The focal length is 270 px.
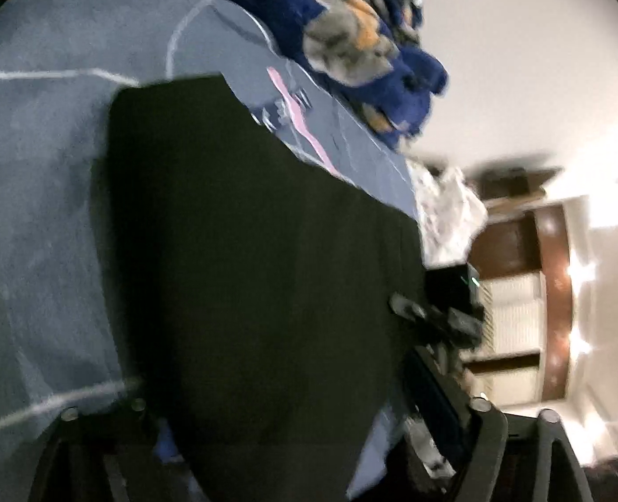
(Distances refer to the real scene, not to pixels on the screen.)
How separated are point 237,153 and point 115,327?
0.086 metres

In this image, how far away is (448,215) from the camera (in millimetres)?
1192

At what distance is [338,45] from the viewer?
0.225 meters

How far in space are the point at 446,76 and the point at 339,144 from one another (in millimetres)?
286

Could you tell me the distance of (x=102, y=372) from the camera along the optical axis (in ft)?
0.211

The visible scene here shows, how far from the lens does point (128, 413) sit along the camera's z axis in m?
0.060

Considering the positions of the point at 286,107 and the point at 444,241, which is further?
the point at 444,241

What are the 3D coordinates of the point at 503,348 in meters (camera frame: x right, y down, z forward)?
(3.050, 1.455, 3.269)

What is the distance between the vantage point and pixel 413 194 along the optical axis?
80.9 centimetres

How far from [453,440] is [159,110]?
0.152 metres

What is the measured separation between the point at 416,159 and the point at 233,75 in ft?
3.961

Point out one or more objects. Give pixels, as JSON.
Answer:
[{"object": "grey-blue bed cover", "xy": [35, 204]}]

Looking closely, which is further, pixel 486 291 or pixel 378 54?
pixel 486 291

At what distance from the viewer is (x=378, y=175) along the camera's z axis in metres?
0.441

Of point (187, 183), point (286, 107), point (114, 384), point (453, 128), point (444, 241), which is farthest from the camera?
point (444, 241)

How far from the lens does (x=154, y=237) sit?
0.083 m

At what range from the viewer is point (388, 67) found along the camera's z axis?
0.287 meters

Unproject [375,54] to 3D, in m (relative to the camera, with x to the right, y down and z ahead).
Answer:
(0.080, -0.243, 0.264)
